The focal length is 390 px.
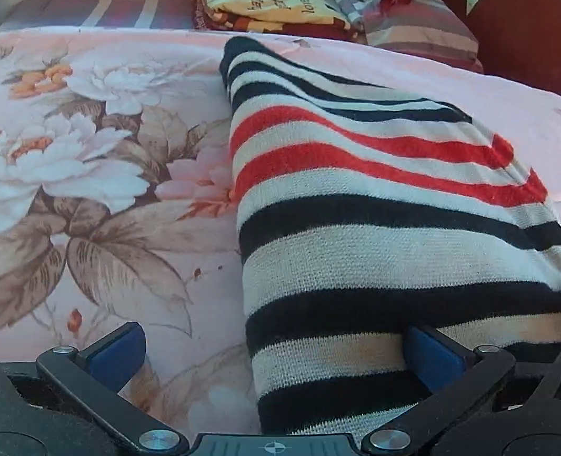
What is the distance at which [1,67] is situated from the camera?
0.284m

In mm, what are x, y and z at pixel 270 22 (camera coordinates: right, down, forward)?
(-29, -632, 1099)

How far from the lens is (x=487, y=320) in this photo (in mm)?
149

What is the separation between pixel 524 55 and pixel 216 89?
1403 millimetres

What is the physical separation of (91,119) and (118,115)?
20 mm

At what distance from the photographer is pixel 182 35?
36.9 centimetres

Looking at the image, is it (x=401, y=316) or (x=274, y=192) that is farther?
(x=274, y=192)

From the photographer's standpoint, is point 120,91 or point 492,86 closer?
point 120,91

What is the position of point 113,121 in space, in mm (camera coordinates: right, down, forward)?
(-120, -77, 259)

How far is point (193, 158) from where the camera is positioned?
24.7 centimetres

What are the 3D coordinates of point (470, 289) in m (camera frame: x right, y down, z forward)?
(0.082, 0.026, 0.156)

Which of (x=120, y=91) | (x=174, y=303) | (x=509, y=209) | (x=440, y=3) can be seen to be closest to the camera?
(x=174, y=303)

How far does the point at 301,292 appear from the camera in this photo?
143mm

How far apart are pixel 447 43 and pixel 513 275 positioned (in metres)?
1.260

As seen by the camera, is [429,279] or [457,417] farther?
[429,279]

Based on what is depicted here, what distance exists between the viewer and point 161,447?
2.37 inches

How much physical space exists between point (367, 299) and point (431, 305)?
1.13 inches

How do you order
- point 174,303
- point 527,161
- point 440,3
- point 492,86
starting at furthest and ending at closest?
point 440,3, point 492,86, point 527,161, point 174,303

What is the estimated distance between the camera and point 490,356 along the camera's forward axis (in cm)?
9.2

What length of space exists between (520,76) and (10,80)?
60.80 inches

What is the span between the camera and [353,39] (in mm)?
1204

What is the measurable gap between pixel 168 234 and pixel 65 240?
0.182ft

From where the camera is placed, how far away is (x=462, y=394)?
2.95 inches
